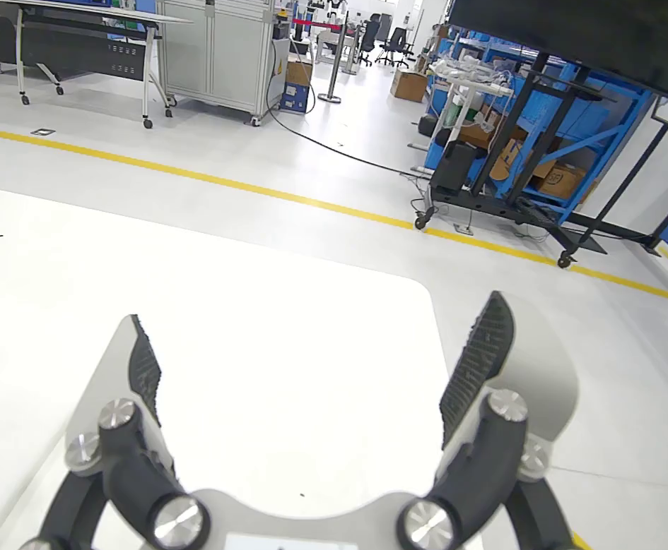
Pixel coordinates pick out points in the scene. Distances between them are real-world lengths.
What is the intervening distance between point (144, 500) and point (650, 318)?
251.3cm

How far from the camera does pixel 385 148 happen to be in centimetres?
303.8

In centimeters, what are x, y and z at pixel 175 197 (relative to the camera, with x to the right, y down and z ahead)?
(-84.6, -42.2, 174.5)

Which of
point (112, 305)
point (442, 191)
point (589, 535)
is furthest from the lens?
point (442, 191)

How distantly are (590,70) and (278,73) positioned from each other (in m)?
2.377

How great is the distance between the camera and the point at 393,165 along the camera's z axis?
2802 millimetres

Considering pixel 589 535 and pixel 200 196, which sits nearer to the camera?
pixel 589 535

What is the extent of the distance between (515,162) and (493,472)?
8.798ft

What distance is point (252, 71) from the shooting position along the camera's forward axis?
274.7 cm

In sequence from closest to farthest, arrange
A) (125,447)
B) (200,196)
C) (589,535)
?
(125,447) < (589,535) < (200,196)

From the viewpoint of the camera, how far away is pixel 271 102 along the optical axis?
3227mm

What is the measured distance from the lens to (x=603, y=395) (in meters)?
1.383

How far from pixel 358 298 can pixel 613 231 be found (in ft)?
9.248

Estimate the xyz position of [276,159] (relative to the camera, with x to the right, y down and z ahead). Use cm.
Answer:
(-41.2, -80.7, 238.6)

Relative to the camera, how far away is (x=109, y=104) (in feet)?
8.138

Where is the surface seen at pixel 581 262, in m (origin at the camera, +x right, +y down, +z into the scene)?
(1.445, -0.075, 2.193)

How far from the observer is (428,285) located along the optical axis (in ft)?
5.466

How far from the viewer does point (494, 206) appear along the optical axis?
228.9cm

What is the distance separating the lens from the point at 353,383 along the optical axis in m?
0.352

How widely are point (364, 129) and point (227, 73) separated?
4.273 feet

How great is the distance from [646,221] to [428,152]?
1.568 m

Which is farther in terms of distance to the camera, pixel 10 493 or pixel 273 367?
pixel 273 367

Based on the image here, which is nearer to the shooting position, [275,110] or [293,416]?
[293,416]
